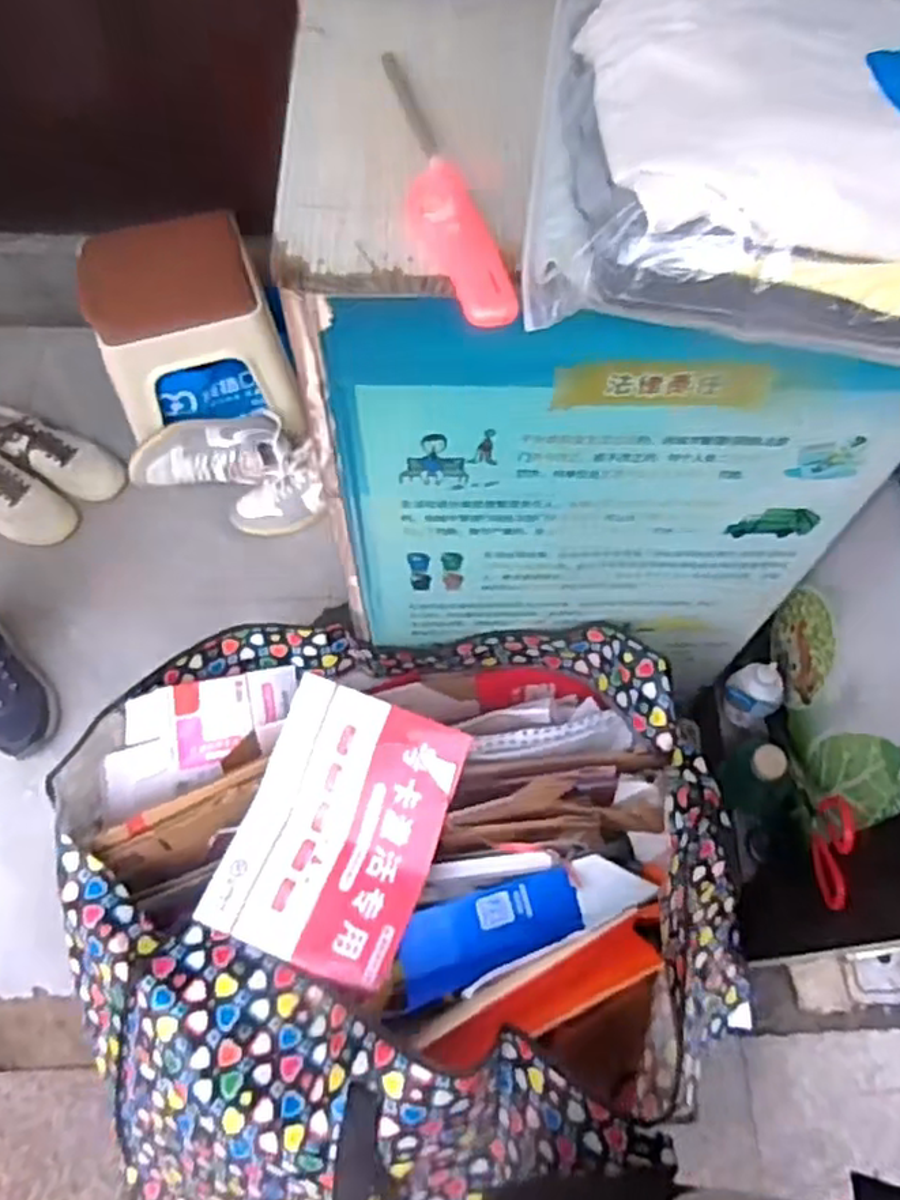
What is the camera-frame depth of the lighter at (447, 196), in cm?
54.0
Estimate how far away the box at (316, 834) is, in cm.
90.8
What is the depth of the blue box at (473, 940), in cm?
88.1
